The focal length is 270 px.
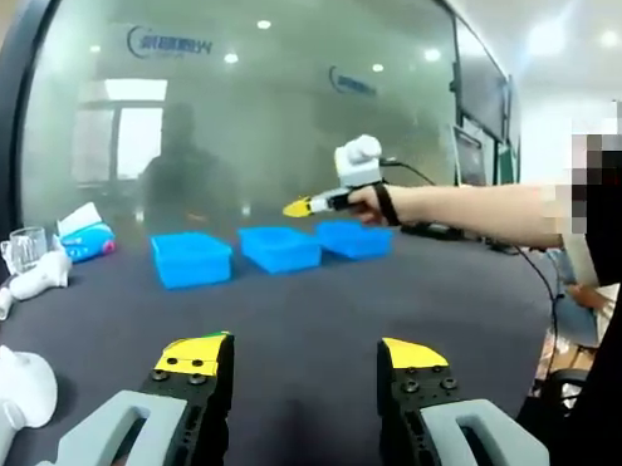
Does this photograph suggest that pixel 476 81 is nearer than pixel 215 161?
No

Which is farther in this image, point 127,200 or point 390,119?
point 390,119

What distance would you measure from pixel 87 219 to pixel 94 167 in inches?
5.41

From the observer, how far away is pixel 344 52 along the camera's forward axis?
0.795 metres

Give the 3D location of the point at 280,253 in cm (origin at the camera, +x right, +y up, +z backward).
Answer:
(-5.2, -3.5, -45.8)

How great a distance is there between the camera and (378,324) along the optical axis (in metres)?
0.303

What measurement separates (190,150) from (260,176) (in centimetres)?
21.3

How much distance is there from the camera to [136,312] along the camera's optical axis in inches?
11.04

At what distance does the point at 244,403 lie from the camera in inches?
6.76

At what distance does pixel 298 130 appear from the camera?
0.765 metres

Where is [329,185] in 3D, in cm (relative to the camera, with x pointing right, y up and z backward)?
(6.2, 15.8, -87.4)

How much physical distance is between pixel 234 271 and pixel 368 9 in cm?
112.9

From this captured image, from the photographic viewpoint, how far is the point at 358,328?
0.966ft

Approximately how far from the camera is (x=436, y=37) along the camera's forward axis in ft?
3.608

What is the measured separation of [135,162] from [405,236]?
0.815 meters

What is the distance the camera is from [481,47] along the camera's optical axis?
722mm

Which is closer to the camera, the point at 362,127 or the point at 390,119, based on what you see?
the point at 362,127

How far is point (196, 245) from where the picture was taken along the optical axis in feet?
1.611

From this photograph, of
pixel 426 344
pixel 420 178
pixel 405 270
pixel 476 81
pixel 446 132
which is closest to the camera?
pixel 426 344

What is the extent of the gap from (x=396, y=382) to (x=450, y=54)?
1817 millimetres

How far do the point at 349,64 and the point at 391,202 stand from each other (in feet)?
2.316

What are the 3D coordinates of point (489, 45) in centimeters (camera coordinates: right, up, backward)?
(171.3, 177.7, -163.5)

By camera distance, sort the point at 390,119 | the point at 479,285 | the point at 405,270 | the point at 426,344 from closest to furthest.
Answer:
1. the point at 426,344
2. the point at 479,285
3. the point at 405,270
4. the point at 390,119
